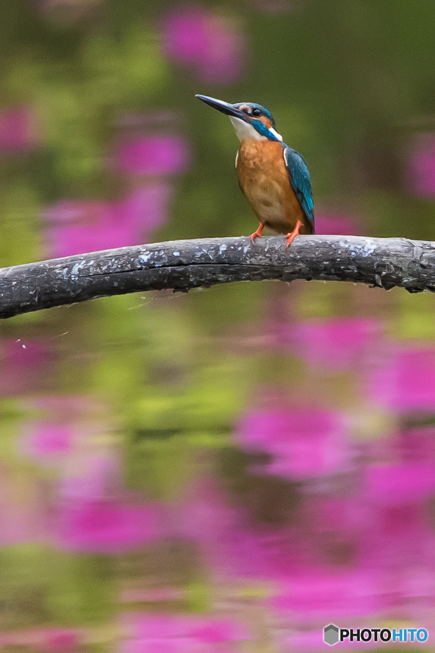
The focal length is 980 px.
[request] Which of the point at (362,264) and the kingfisher at (269,171) is at the front, depth-wise? Tell me briefly.
[reply] The point at (362,264), it seems.
[request] Which of the two, the point at (321,303) or the point at (313,252), is further from the camera? Tell me briefly.
[reply] It's the point at (321,303).
[request] Can you tell how far the point at (142,426) is from the camera (mm)? Tell me briefly.
[reply] About 718 mm from the camera.
[request] So how far is the point at (142,426) from the kingfisher at (269,171) (mm)? Tell me briefly.
[reply] About 209 mm.
[request] Distance of the point at (321,303) relative to the point at (313,252) (mm)? Tell me briefly.
[reply] It comes to 194 mm.
